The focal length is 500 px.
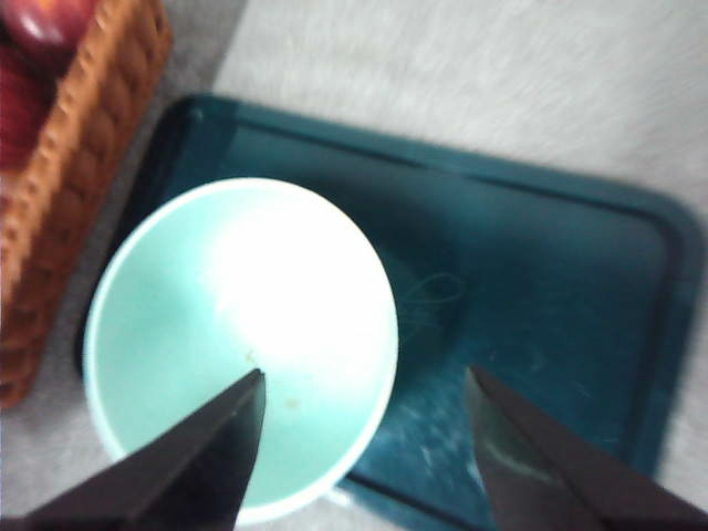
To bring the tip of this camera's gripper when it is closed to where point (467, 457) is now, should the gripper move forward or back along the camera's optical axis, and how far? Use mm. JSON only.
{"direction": "forward", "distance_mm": 84}

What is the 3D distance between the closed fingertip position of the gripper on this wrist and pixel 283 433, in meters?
0.106

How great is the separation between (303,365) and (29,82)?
0.197 meters

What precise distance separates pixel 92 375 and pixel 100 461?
0.089 m

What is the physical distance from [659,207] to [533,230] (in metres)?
0.049

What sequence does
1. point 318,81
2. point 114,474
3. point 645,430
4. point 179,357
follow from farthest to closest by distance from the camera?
point 318,81
point 179,357
point 645,430
point 114,474

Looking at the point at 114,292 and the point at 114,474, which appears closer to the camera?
the point at 114,474

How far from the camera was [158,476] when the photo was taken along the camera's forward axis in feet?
0.251

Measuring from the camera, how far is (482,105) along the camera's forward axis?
0.235 m

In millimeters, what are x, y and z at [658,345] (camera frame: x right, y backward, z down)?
(116, -197, 32)

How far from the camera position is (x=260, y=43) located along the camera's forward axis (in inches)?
10.68

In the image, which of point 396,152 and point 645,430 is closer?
point 645,430

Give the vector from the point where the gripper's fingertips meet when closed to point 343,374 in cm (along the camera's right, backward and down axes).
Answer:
(-0.9, -9.4, 1.9)

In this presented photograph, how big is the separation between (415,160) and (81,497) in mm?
193

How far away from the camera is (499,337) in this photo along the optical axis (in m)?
0.213

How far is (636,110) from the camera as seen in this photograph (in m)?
0.218

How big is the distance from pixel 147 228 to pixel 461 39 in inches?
6.71

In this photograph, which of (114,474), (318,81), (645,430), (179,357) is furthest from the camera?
(318,81)

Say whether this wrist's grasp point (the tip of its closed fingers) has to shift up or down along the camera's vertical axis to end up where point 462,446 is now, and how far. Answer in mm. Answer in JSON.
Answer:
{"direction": "down", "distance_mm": 46}

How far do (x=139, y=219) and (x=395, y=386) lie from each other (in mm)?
162

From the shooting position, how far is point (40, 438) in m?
0.261

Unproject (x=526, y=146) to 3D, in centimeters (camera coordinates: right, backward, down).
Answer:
(7.4, -22.7, -5.3)

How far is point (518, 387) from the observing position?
20.8 cm

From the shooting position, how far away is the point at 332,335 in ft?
0.741

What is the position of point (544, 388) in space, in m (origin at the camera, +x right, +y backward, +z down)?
(0.075, -0.205, 0.051)

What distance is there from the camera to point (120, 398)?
195mm

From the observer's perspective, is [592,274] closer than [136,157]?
Yes
